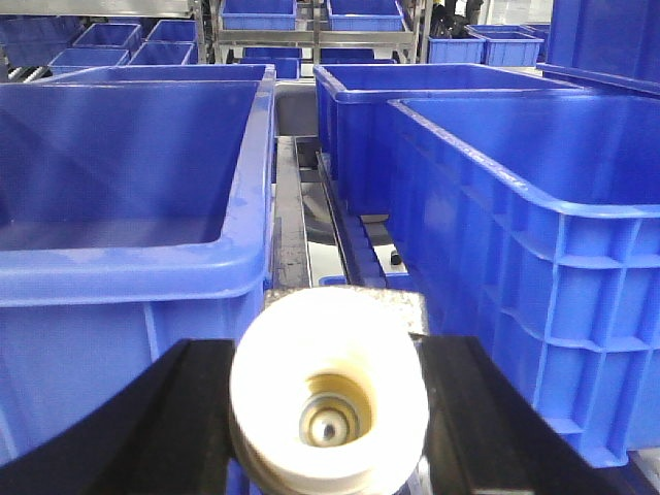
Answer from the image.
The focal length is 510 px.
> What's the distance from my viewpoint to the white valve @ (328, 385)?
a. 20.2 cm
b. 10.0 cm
b
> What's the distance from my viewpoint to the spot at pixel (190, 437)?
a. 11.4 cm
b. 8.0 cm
b
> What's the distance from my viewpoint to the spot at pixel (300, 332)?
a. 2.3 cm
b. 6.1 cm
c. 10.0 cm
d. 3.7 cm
c
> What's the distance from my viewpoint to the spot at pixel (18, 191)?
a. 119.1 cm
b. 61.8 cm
b
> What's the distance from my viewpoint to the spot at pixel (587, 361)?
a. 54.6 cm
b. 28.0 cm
b
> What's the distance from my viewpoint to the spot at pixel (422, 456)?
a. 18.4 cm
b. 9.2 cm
b
